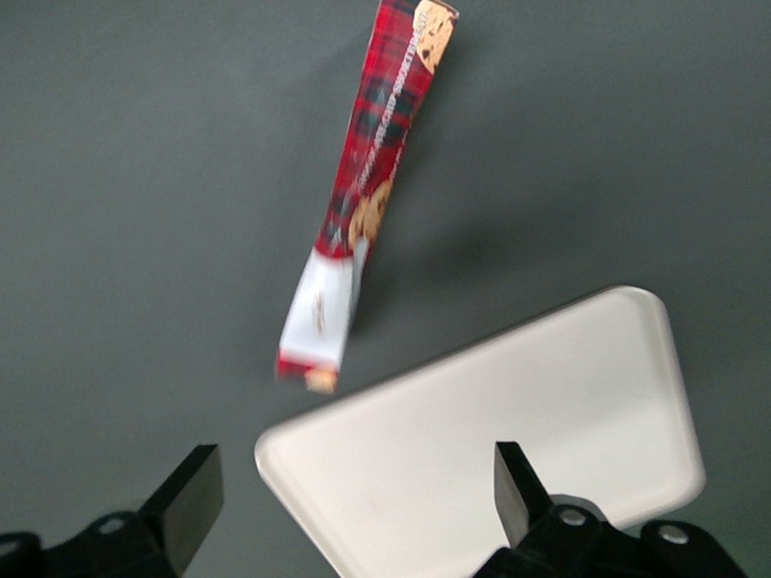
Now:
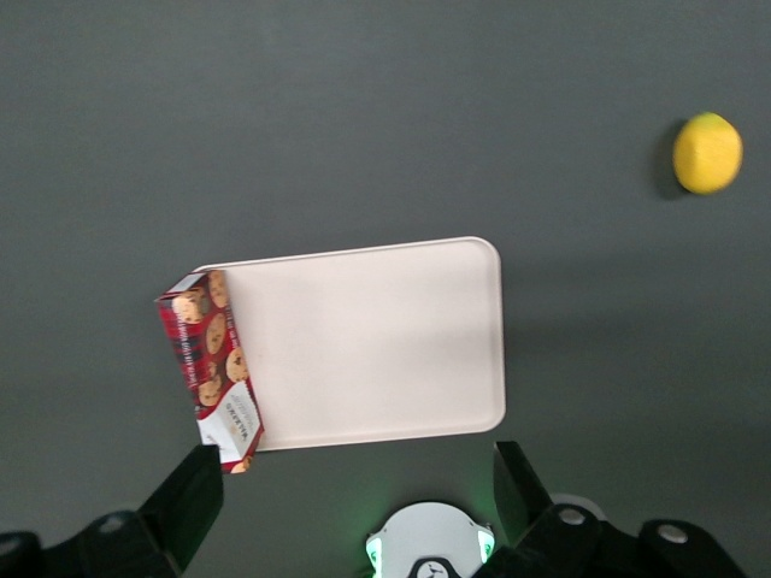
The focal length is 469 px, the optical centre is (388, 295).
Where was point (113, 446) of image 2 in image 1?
out of view
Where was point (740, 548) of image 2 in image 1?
out of view
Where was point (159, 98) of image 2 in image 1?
[132, 274]
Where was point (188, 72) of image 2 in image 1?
[158, 229]
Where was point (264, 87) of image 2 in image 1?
[268, 214]
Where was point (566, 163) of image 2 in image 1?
[731, 175]
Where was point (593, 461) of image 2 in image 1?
out of view
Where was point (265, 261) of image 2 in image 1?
[340, 424]
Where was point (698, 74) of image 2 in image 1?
out of view
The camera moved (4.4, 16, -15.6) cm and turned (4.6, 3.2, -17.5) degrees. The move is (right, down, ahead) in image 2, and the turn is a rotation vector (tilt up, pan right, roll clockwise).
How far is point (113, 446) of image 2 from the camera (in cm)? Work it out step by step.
Match in image 1: out of view, so can't triangulate
Depth ≈ 62.2 cm
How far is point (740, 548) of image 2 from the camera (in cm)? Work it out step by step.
Match in image 1: out of view, so can't triangulate
Depth ≈ 66.0 cm
